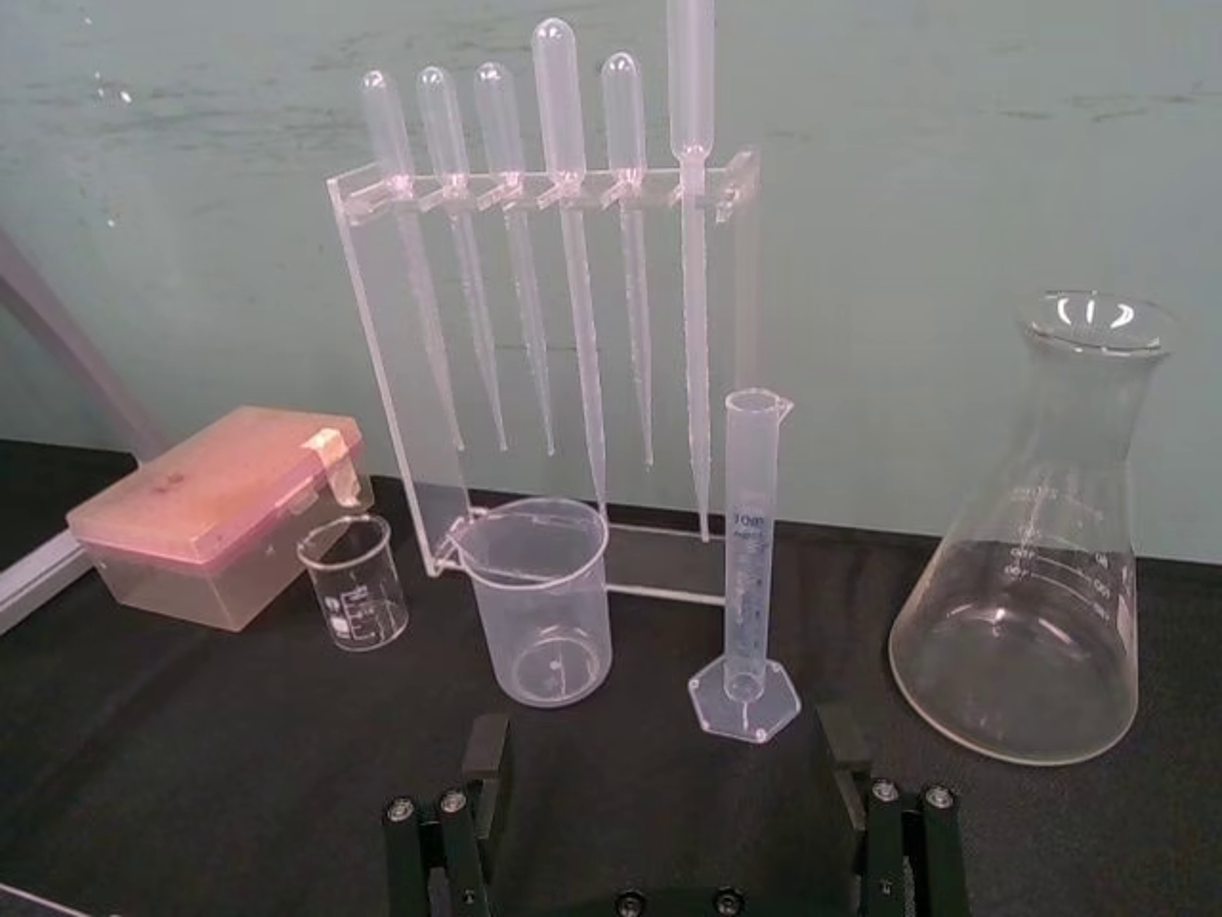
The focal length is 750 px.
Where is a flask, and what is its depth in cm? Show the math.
Position in the image: (1024, 612)
Edge pixels: (1004, 762), (1052, 290)
Size in pixels = √((1052 - 1004)² + (762 - 290)²) = 474 px
Actual size ≈ 16.3 cm
Distance = focal length × actual size / size in pixels = 750 × 16.3 / 474 = 25.8 cm
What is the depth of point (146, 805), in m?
0.277
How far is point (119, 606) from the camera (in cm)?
37.2
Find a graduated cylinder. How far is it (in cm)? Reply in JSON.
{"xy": [751, 554], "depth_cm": 25.2}
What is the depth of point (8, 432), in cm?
100.5
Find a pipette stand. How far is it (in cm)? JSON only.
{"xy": [422, 354], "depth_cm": 33.1}
